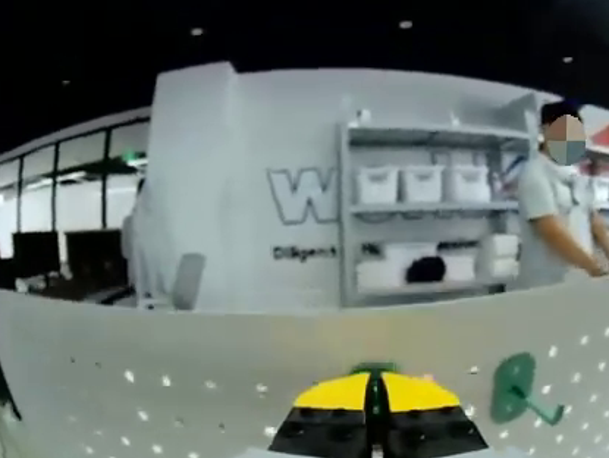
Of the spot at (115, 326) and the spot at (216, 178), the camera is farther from the spot at (216, 178).
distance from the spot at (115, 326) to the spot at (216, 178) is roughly two hundred forty-seven centimetres
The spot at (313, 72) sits two hundred fifty-six centimetres from the camera.
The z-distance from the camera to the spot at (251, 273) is two hundred sixty-five centimetres.
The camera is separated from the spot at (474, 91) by two hundred forty-nine centimetres.
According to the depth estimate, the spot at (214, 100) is two hundred forty-six centimetres from the camera.
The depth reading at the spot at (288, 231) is two hundred sixty-three centimetres.
